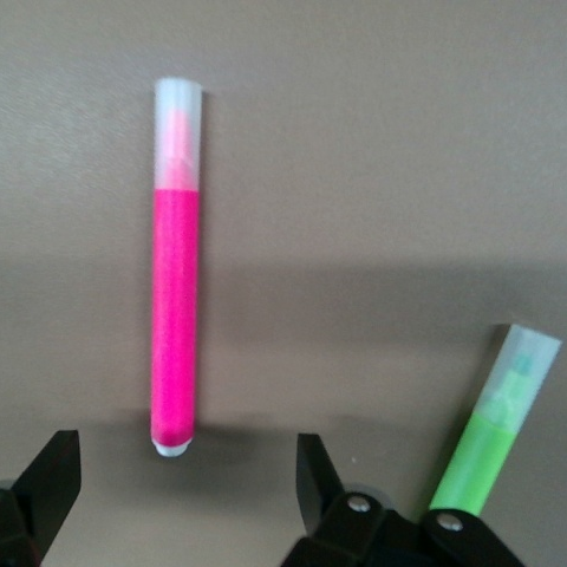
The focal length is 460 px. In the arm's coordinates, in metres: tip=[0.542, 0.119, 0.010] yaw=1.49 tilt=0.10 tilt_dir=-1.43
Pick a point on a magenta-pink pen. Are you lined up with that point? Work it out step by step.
Magenta-pink pen: pixel (178, 95)
Going straight down, the gripper lands at: (196, 439)
Error right in the image ≈ -0.002 m
Error up in the image ≈ 0.122 m
Image right, in the arm's axes = (cos(yaw), sin(yaw)) = (cos(1.49), sin(1.49)) = (0.081, 0.997)
Image up, in the arm's axes = (-sin(yaw), cos(yaw)) = (-0.997, 0.081)
Move = error right × image right + error up × image up = -0.002 × (0.081, 0.997) + 0.122 × (-0.997, 0.081) = (-0.122, 0.008) m
New position = tip + move = (0.542, 0.119) + (-0.122, 0.008) = (0.420, 0.127) m
Distance to move = √((-0.122)² + 0.008²) = 0.122 m
Lined up (within 0.02 m)? 0.122 ≥ 0.02, so no
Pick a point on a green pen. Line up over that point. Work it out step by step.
Green pen: pixel (528, 353)
Going straight down, the gripper lands at: (196, 439)
Error right in the image ≈ 0.116 m
Error up in the image ≈ 0.035 m
Image right, in the arm's axes = (cos(yaw), sin(yaw)) = (cos(1.49), sin(1.49)) = (0.081, 0.997)
Image up, in the arm's axes = (-sin(yaw), cos(yaw)) = (-0.997, 0.081)
Move = error right × image right + error up × image up = 0.116 × (0.081, 0.997) + 0.035 × (-0.997, 0.081) = (-0.025, 0.118) m
New position = tip + move = (0.542, 0.119) + (-0.025, 0.118) = (0.517, 0.237) m
Distance to move = √((-0.025)² + 0.118²) = 0.121 m
Lined up before moving (within 0.02 m)? 0.121 ≥ 0.02, so no
